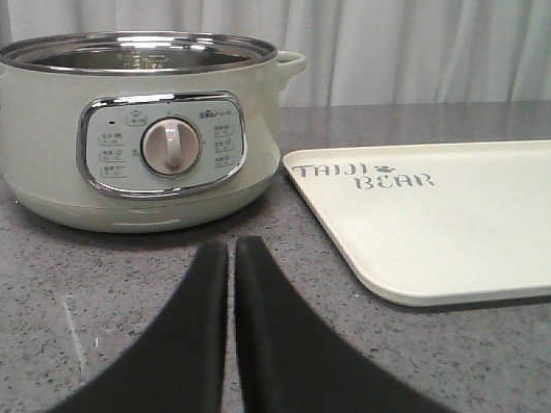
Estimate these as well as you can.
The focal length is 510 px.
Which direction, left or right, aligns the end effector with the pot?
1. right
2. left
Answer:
2
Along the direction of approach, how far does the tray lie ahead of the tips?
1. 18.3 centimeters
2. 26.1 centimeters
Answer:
2
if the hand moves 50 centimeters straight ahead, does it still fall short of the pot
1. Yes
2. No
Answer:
2
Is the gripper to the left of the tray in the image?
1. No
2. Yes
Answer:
2
